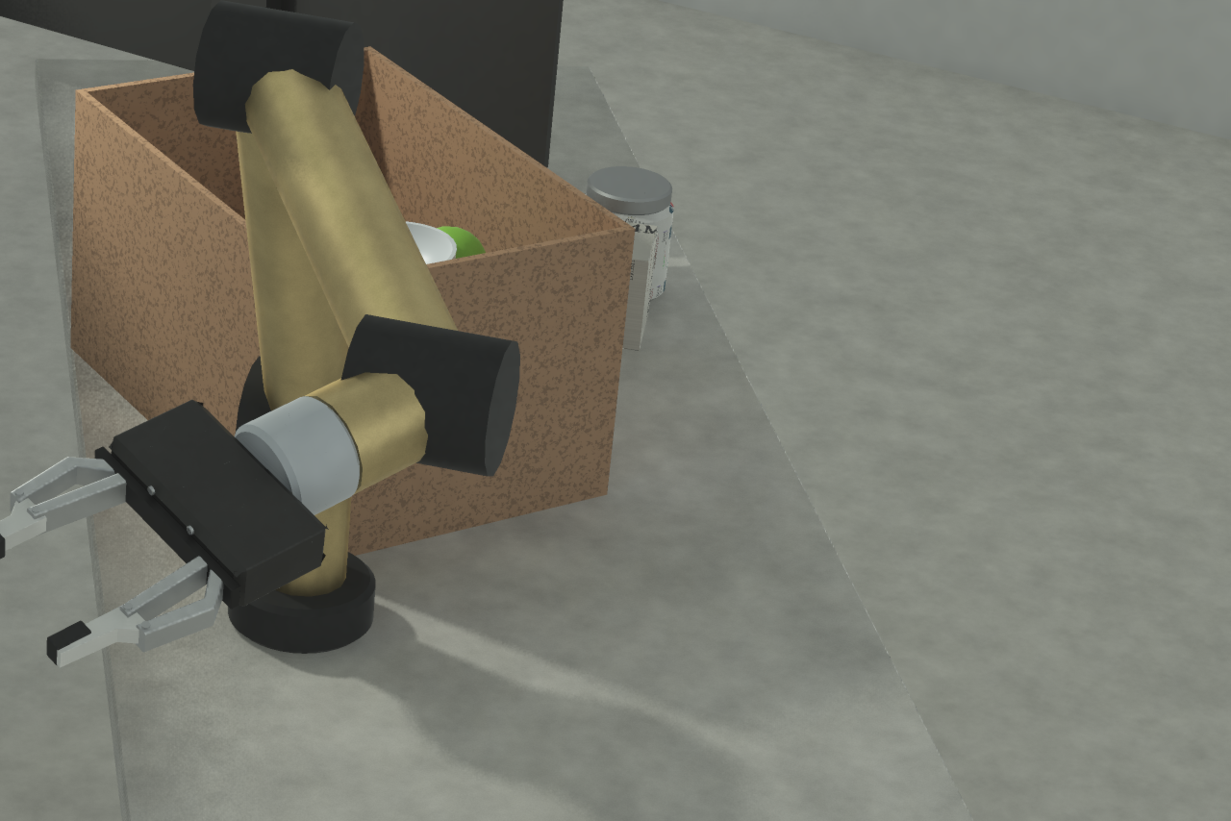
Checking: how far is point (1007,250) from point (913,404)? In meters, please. 0.60
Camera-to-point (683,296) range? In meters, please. 2.80
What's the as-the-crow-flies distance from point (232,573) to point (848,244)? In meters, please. 3.50
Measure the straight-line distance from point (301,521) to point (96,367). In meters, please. 0.91
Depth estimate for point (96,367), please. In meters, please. 2.57
